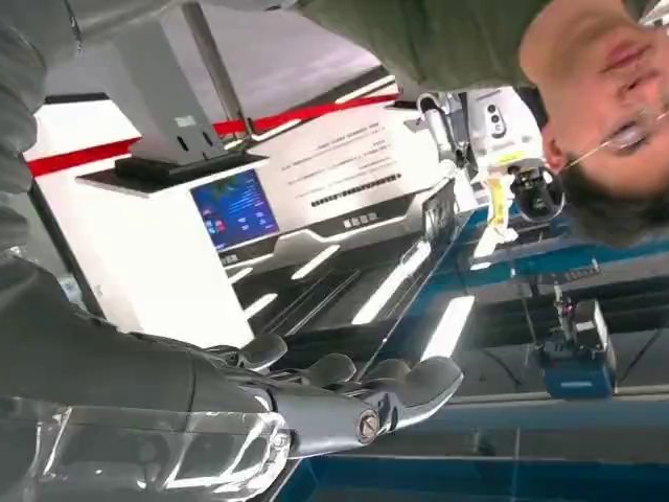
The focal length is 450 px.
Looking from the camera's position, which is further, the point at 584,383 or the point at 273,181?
the point at 273,181

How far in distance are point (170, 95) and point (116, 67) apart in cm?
15.1

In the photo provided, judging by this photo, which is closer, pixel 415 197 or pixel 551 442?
pixel 551 442

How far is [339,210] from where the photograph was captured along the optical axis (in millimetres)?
6230

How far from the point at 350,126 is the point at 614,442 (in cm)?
474.4

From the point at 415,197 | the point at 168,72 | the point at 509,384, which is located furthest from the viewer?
the point at 415,197

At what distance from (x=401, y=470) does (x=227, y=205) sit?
470.9 cm

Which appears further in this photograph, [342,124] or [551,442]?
[342,124]

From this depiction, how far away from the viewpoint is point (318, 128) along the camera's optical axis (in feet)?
19.737

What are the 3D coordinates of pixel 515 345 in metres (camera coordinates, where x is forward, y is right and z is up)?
(2.917, 1.183, -0.618)

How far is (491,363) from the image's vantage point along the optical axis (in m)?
2.897

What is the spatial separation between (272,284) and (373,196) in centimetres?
181.4

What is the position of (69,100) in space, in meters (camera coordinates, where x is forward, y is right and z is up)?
(2.802, -1.649, 0.935)

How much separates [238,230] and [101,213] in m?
3.260

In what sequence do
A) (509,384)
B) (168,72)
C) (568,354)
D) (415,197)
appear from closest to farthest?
(168,72), (568,354), (509,384), (415,197)

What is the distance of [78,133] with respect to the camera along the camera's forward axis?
2.818m

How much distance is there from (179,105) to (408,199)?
15.728 feet

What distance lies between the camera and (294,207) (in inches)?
252.12

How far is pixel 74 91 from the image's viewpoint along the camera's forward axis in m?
2.792

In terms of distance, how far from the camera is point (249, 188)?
20.877 feet

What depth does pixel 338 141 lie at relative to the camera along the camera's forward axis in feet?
19.649

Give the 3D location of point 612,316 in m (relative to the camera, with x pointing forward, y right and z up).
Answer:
(2.776, 1.734, -0.408)

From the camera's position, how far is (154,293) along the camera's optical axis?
3.135m
